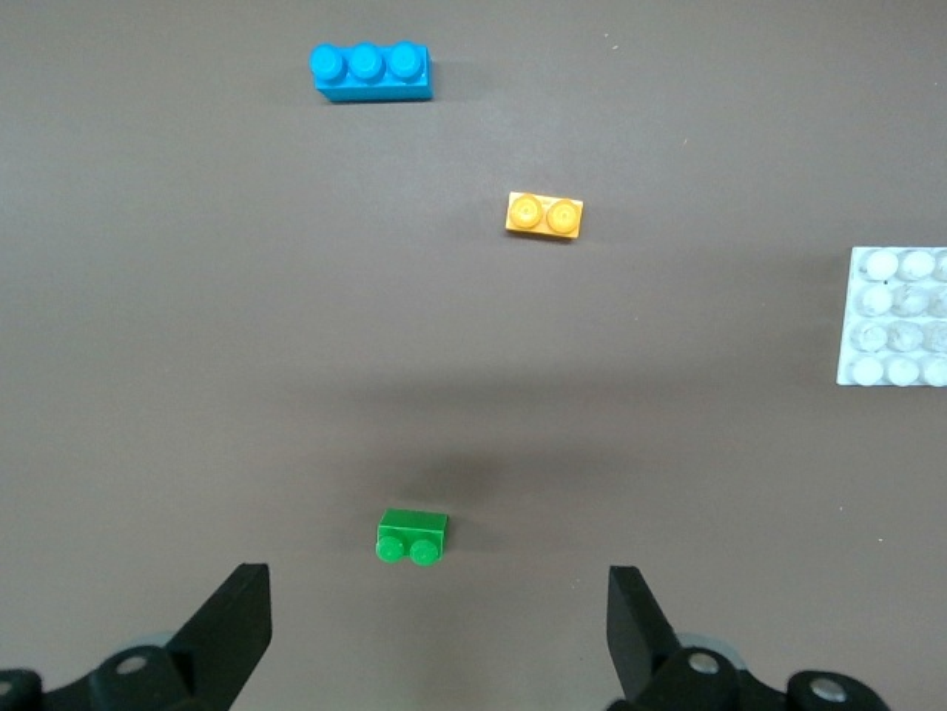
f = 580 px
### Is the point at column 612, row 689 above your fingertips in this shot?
No.

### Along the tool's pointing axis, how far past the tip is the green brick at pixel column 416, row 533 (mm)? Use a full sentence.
Projected onto the approach axis, the distance from the fingertips to the green brick at pixel column 416, row 533 comes to 371 mm.

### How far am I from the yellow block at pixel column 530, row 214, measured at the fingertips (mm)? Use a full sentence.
The distance from the fingertips to the yellow block at pixel column 530, row 214 is 363 mm.

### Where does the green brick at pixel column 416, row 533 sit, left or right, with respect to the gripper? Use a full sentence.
Compared with the jaws, the green brick at pixel column 416, row 533 is off to the left.

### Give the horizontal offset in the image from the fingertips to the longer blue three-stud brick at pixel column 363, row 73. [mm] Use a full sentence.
Laterally, the longer blue three-stud brick at pixel column 363, row 73 lies away from the gripper tips by 83 mm left.

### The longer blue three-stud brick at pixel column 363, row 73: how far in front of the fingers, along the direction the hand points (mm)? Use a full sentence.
The axial distance from the jaws to the longer blue three-stud brick at pixel column 363, row 73 is 319 mm.

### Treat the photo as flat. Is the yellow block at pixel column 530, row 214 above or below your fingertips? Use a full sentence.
The yellow block at pixel column 530, row 214 appears above the fingertips in the photo.

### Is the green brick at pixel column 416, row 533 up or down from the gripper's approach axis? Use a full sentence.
To aim directly at the green brick at pixel column 416, row 533, the end effector must shift, in its own frame, down.

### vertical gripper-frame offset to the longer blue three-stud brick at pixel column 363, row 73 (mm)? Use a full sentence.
On the wrist cam picture, the longer blue three-stud brick at pixel column 363, row 73 is away from where the fingers aim, vertically, by 268 mm up.

